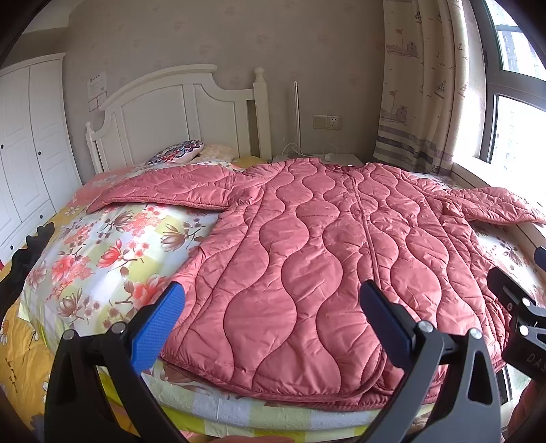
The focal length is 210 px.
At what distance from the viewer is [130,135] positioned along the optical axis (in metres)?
1.197

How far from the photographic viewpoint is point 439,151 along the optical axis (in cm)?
54.1

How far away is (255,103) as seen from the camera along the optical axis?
42.01 inches

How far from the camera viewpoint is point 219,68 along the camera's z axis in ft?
3.208

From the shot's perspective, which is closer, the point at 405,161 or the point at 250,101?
the point at 405,161

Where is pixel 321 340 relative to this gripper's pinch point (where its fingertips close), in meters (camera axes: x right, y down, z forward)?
(0.047, 0.076, 0.044)

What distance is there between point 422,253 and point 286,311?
220 millimetres

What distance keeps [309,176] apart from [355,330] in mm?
403

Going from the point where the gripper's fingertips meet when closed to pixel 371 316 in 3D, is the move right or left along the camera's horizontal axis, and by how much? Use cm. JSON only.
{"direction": "right", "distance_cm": 4.9}

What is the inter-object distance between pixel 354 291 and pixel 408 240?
0.146m

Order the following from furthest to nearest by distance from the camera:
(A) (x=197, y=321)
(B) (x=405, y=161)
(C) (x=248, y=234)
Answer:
(B) (x=405, y=161) > (C) (x=248, y=234) > (A) (x=197, y=321)

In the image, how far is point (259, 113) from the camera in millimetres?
1106

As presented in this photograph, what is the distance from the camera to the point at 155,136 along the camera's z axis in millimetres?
1206

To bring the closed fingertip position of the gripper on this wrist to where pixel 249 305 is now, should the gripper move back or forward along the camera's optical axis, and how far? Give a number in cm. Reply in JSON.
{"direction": "forward", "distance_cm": 8.8}

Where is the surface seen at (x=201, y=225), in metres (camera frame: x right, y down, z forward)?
(-0.139, 0.001, 0.399)

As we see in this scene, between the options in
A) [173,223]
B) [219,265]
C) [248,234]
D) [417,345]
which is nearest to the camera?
[417,345]

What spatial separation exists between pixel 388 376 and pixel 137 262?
37.2 centimetres

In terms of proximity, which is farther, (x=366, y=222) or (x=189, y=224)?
(x=189, y=224)

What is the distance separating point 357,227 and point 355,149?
3.582ft

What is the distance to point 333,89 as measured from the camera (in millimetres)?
1022

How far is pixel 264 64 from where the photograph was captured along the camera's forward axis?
964 millimetres

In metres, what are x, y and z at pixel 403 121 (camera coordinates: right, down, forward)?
(0.638, -0.498, 0.785)

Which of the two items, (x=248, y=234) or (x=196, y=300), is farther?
(x=248, y=234)

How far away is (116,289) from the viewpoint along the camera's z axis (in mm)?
243

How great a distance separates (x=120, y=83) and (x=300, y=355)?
1822 mm

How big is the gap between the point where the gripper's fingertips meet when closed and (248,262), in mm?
149

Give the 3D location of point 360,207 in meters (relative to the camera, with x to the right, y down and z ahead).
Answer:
(0.167, -0.032, 0.371)
